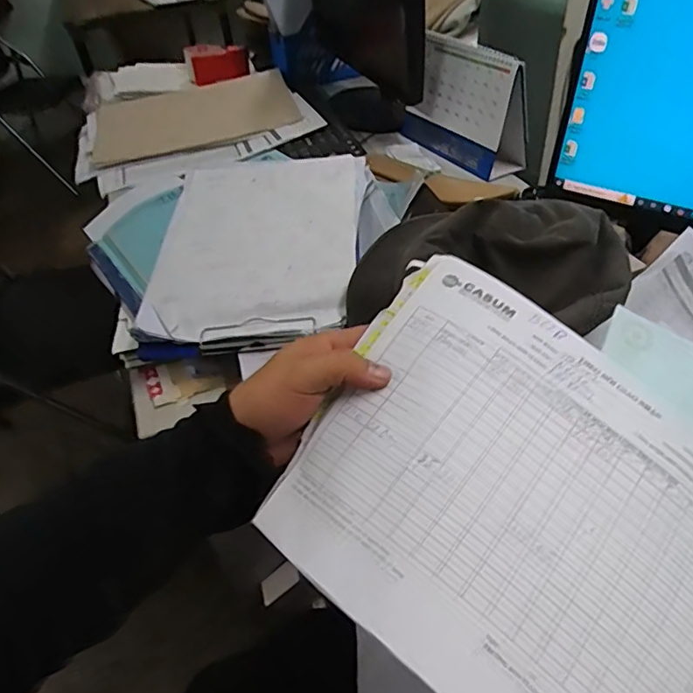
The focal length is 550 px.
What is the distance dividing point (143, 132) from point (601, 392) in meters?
1.003

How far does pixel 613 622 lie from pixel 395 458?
13.5cm

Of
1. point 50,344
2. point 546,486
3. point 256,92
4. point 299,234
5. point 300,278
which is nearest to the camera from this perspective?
point 546,486

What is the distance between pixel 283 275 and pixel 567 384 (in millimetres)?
321

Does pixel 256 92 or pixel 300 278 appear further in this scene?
pixel 256 92

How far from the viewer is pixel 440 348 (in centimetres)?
33.4

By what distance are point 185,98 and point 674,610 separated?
1.158 m

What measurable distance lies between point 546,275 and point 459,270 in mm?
139

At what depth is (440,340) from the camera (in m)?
0.336

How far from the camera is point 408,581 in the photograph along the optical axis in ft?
0.885

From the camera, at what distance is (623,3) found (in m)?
0.474

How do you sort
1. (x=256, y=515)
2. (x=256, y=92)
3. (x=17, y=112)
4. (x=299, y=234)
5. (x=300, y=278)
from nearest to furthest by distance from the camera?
(x=256, y=515) → (x=300, y=278) → (x=299, y=234) → (x=256, y=92) → (x=17, y=112)

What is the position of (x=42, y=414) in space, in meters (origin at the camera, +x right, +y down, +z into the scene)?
(-0.792, 0.178, 1.466)

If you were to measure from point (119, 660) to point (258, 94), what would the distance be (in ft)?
3.697

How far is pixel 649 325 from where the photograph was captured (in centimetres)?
34.9

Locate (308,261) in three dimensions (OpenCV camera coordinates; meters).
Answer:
(-0.038, -0.087, 0.567)

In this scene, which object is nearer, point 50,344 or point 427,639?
point 427,639

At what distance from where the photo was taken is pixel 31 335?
1.332 m

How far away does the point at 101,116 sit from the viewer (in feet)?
3.353

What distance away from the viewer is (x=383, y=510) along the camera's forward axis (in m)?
0.292

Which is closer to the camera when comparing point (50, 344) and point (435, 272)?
point (435, 272)

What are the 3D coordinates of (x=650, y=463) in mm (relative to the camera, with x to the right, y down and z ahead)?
(172, 66, 307)

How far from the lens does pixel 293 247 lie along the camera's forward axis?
1.924ft
